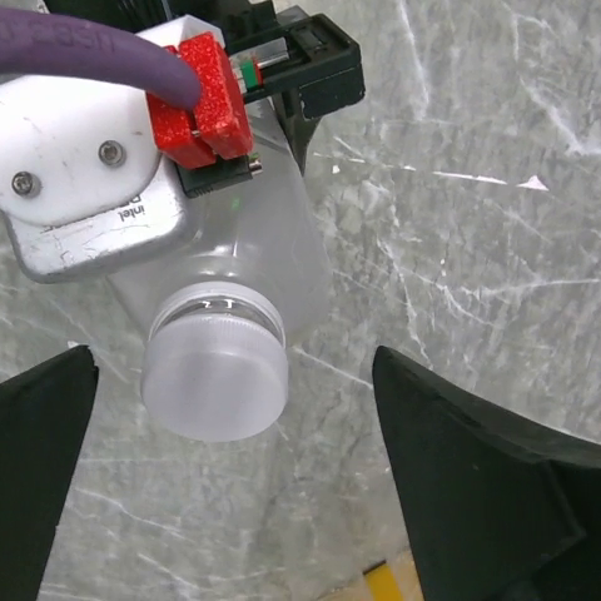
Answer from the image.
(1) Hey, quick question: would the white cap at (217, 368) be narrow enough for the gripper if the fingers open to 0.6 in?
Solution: no
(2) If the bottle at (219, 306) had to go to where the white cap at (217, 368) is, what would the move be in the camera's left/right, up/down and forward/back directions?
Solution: left by 0.0 in, then down by 0.6 in, then back by 0.2 in
